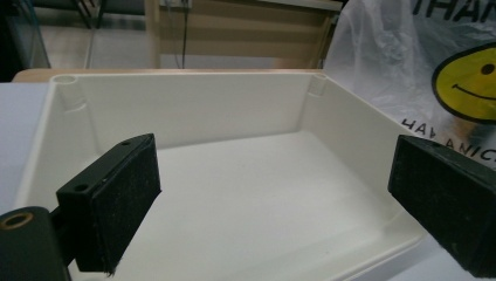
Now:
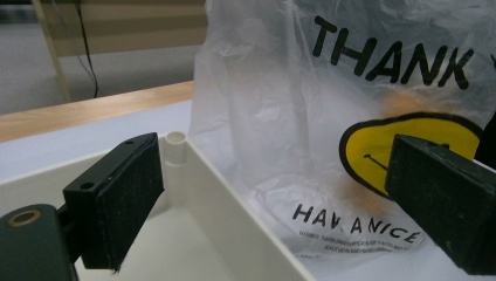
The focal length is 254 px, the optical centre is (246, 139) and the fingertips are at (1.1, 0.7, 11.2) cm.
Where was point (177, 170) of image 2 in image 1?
[315, 99]
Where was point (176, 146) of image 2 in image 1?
[321, 81]
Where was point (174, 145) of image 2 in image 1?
[321, 80]
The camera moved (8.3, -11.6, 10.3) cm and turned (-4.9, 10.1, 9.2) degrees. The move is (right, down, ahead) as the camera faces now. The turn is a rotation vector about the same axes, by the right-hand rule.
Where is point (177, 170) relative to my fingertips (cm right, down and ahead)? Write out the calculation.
In image 1: (315, 99)
Lens distortion: small
With the camera's turn undone = (315, 99) rotated by (4.9, -10.1, -9.2) degrees = (261, 71)
Shift in y = 71 − 170 = -99 px
Pixels from centre = 71 − 139 = -68 px
Depth = (focal length × move down − pixels from centre × move ahead) / shift = (254 × (-11.6) − (-68) × 10.3) / (-99) = (-2946.4 − (-700.4)) / (-99) = -2246 / (-99) = 22.7 cm
Right of the camera = (x − centre x) × depth / focal length = (177 − 246) × 22.7 / 254 = -6.2 cm
Down from the camera = (y − centre y) × depth / focal length = (170 − 139) × 22.7 / 254 = 2.8 cm
Offset = (right, down, depth) − fingertips = (-6.2, 2.8, 22.7) − (1.1, 0.7, 11.2) = (-7.3, 2.1, 11.5) cm
Would closing now pinch that exact spot? no
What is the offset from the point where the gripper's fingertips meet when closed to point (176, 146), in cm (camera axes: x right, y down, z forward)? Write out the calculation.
In image 1: (321, 81)
Lens distortion: small
With the camera's turn undone = (321, 81) rotated by (4.9, -10.1, -9.2) degrees = (264, 52)
Shift in y = 52 − 146 = -94 px
Pixels from centre = 52 − 139 = -87 px
Depth = (focal length × move down − pixels from centre × move ahead) / shift = (254 × (-11.6) − (-87) × 10.3) / (-94) = (-2946.4 − (-896.1)) / (-94) = -2050.3 / (-94) = 21.8 cm
Right of the camera = (x − centre x) × depth / focal length = (176 − 246) × 21.8 / 254 = -6.0 cm
Down from the camera = (y − centre y) × depth / focal length = (146 − 139) × 21.8 / 254 = 0.6 cm
Offset = (right, down, depth) − fingertips = (-6.0, 0.6, 21.8) − (1.1, 0.7, 11.2) = (-7.1, -0.1, 10.6) cm
Would closing now pinch that exact spot? no
